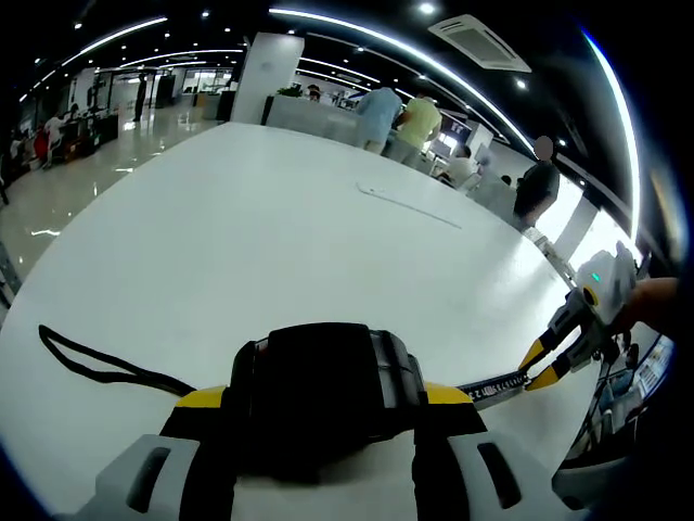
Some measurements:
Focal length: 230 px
the spot at x=365, y=460 depth ... 10.9 cm
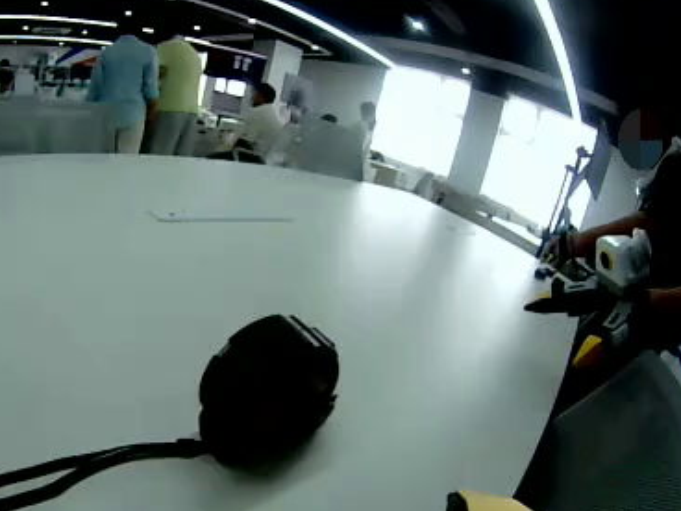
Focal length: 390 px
the spot at x=459, y=282 depth ... 69.9 cm
